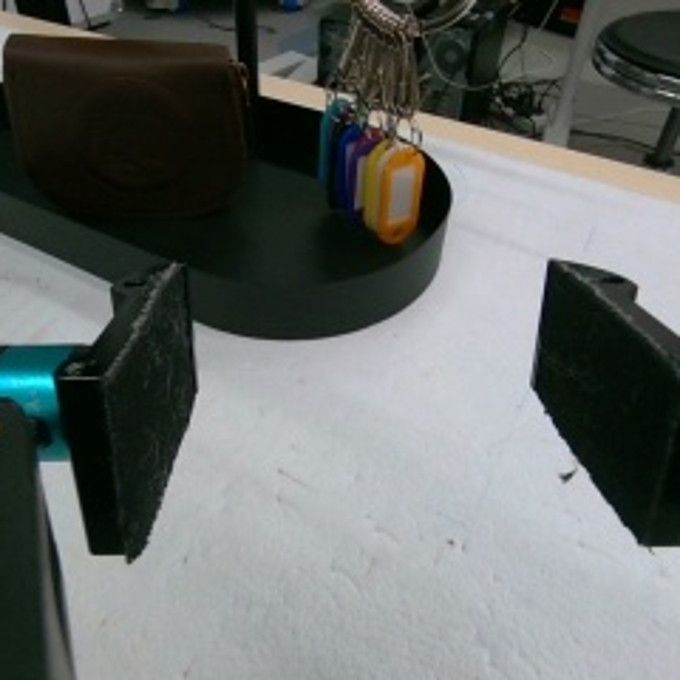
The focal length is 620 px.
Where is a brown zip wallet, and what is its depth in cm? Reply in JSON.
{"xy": [128, 106], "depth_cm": 27.5}
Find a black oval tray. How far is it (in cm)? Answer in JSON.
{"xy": [262, 247], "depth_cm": 30.7}
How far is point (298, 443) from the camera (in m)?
0.222
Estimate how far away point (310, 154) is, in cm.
36.5
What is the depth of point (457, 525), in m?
0.200
